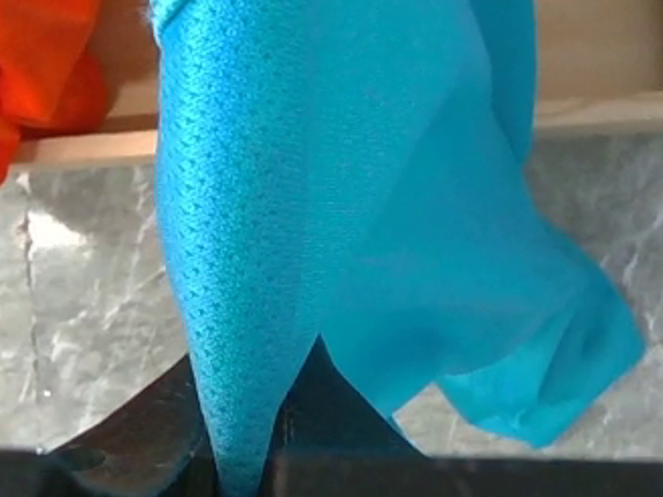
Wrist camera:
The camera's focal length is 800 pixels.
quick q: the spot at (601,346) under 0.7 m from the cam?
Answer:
Yep.
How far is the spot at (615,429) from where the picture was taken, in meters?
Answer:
Roughly 0.507 m from the viewpoint.
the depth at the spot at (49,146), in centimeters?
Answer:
Close to 52.5 cm.
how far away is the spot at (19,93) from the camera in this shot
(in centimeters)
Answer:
Roughly 45.7 cm from the viewpoint.
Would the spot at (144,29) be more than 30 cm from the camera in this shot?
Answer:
Yep.
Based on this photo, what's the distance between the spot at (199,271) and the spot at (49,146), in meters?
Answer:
~0.480 m
